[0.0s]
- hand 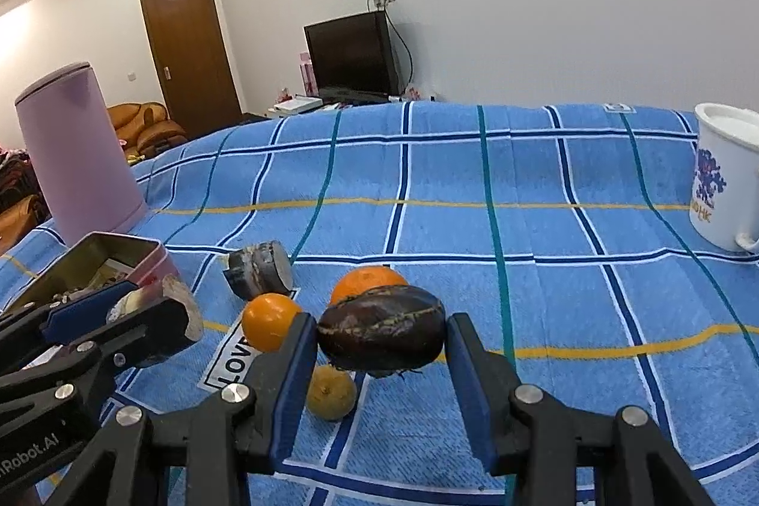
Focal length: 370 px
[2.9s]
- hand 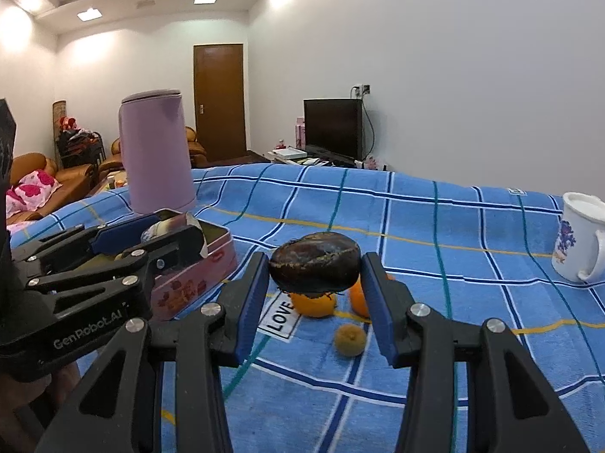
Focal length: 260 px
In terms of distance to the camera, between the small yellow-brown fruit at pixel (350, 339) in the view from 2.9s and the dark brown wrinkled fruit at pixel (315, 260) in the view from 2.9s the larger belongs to the small yellow-brown fruit.
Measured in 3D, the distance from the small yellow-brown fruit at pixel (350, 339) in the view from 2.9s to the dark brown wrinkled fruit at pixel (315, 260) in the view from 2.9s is 4.3 in.
